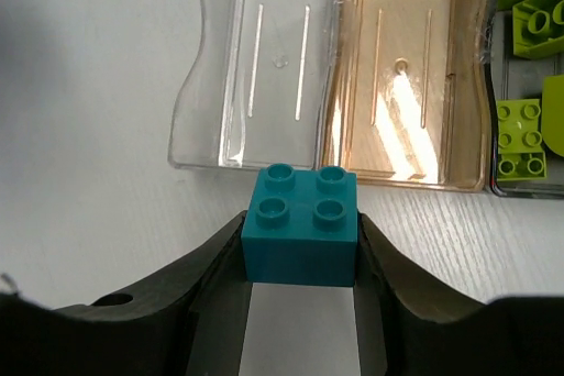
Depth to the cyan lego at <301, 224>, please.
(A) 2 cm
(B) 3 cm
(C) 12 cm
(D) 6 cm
(C) 12 cm
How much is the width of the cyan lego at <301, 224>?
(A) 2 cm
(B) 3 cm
(B) 3 cm
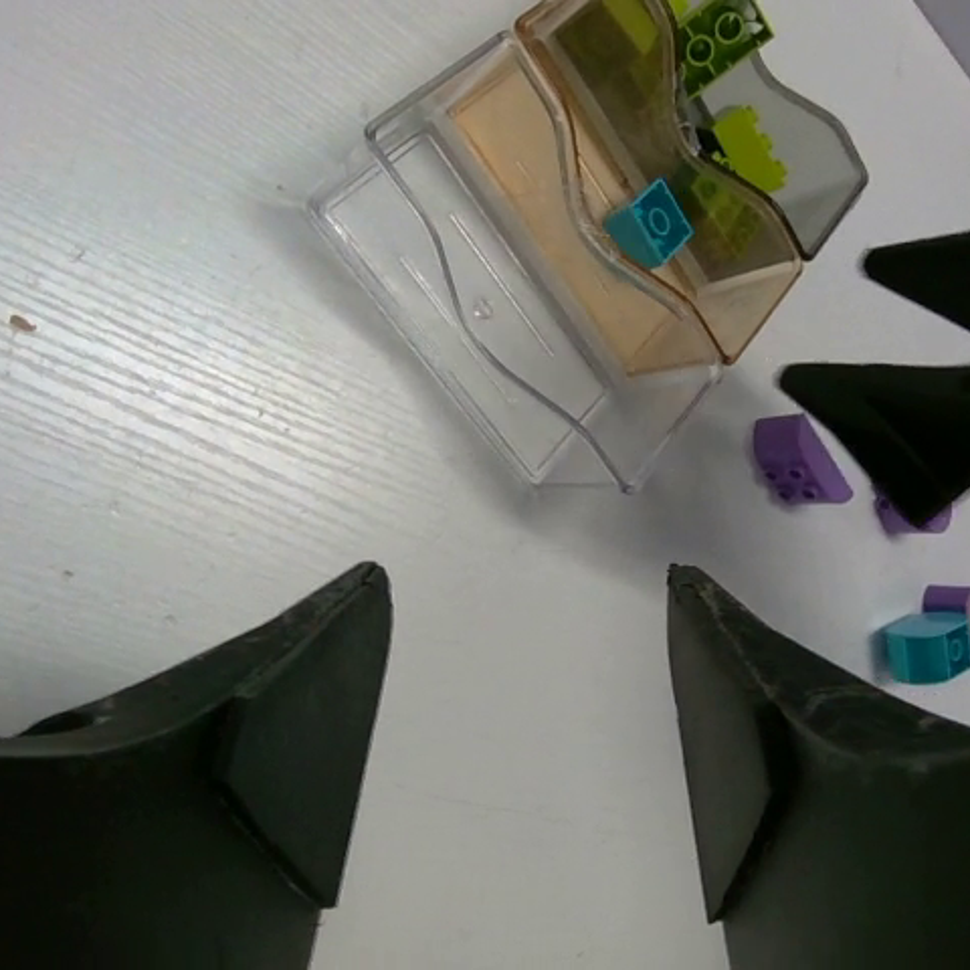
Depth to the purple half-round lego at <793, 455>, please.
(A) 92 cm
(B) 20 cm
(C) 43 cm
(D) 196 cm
(C) 43 cm
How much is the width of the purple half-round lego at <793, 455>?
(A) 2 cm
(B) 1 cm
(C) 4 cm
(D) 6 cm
(C) 4 cm
